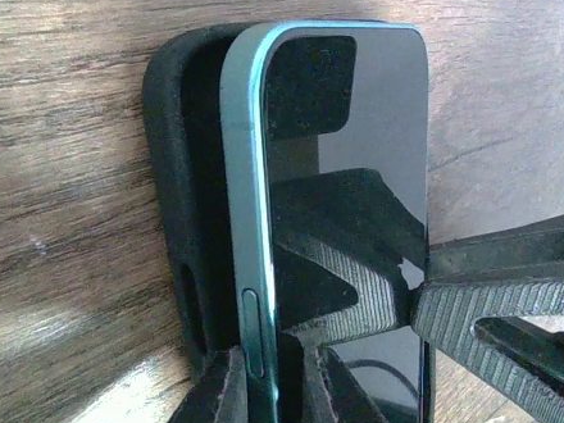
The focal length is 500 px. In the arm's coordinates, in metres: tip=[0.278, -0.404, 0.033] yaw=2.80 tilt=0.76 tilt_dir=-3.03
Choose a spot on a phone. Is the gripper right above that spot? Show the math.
Phone: pixel (324, 109)
Where the gripper would land: (274, 379)
Offset right in the image ≈ 0.014 m
Offset up in the image ≈ 0.051 m
Image right, in the arm's axes = (cos(yaw), sin(yaw)) = (cos(2.80), sin(2.80)) = (-0.942, 0.335)
Image up, in the arm's axes = (-sin(yaw), cos(yaw)) = (-0.335, -0.942)
Move = offset right × image right + offset up × image up = 0.014 × (-0.942, 0.335) + 0.051 × (-0.335, -0.942) = (-0.030, -0.043) m
Goal = tip + move = (0.278, -0.404) + (-0.030, -0.043) = (0.248, -0.447) m
Length of the move = √((-0.030)² + (-0.043)²) = 0.052 m
Lined up (within 0.02 m)? 0.052 ≥ 0.02, so no
